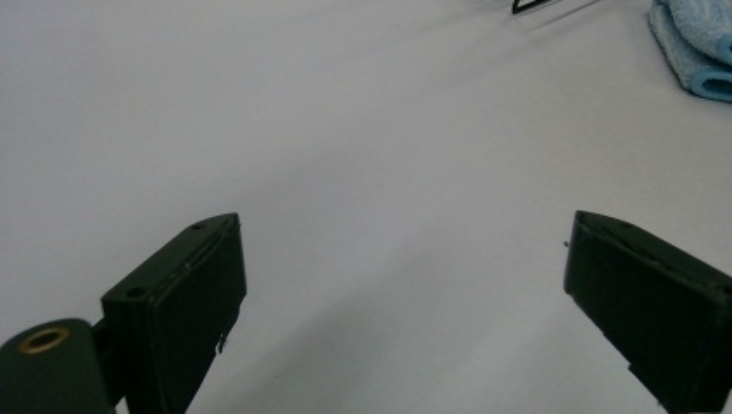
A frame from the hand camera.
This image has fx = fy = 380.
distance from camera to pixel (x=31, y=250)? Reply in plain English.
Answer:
In this image, the depth of pixel (x=31, y=250) is roughly 15 centimeters.
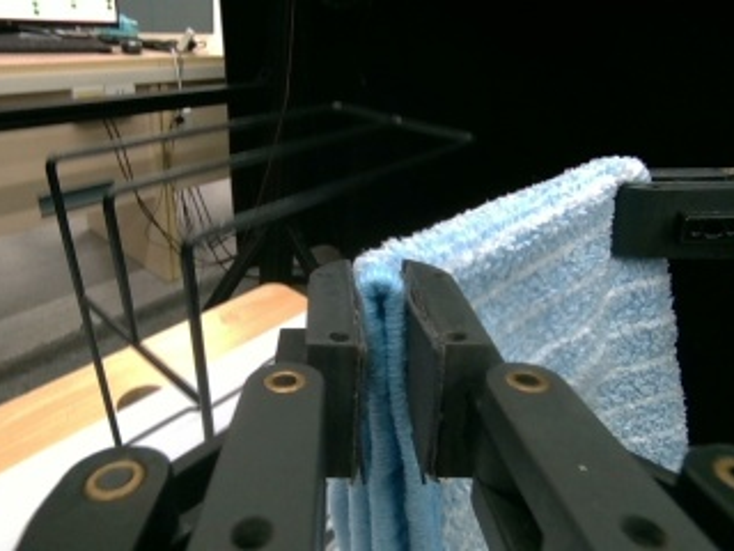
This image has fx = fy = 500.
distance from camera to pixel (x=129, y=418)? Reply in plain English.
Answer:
In this image, the depth of pixel (x=129, y=418) is roughly 41 centimeters.
